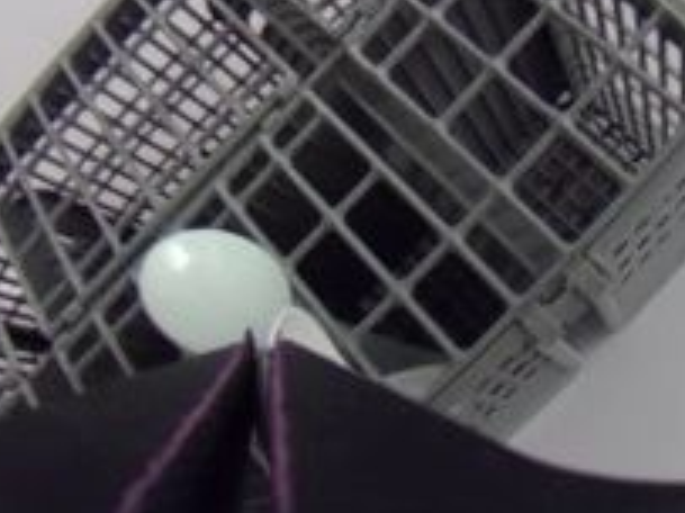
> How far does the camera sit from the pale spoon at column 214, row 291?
That's 13 cm.
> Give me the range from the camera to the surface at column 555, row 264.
The camera is 13 cm from the surface at column 555, row 264.
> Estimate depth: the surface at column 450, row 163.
14 cm, roughly.
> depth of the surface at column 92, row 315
17 cm or so.
